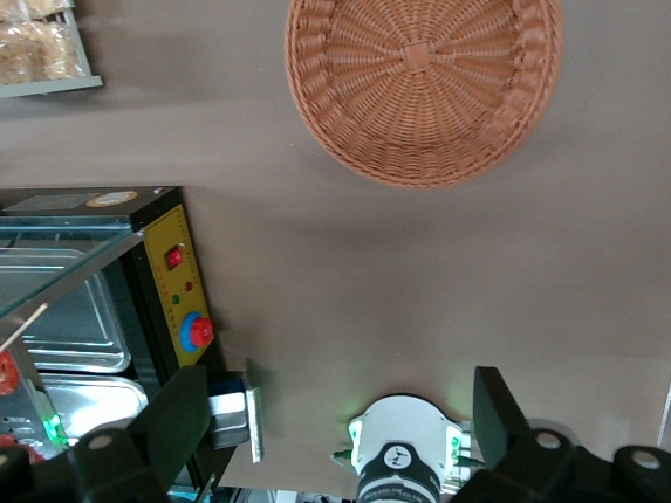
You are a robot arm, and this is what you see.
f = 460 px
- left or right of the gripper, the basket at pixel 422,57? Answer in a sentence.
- The side of the gripper that the basket at pixel 422,57 is on is the right.
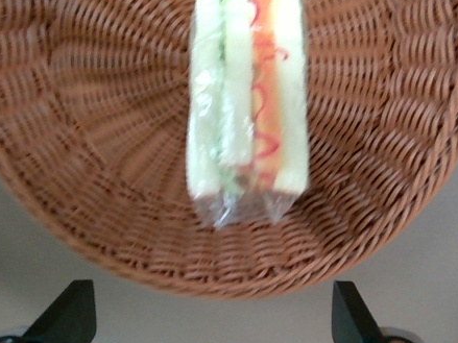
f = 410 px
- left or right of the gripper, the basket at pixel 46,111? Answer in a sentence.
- The side of the gripper that the basket at pixel 46,111 is on is the left.
